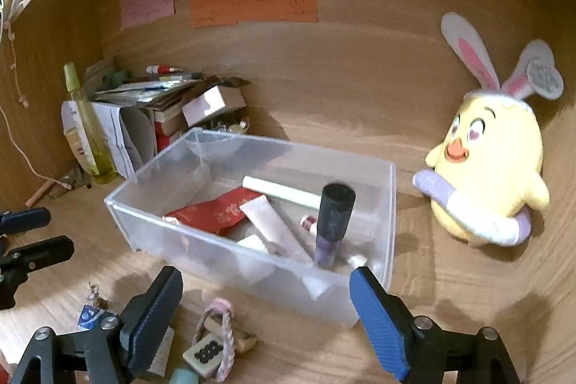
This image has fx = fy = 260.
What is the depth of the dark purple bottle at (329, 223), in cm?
21.1
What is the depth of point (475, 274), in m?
0.209
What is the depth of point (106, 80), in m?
0.406
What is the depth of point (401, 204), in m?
0.306
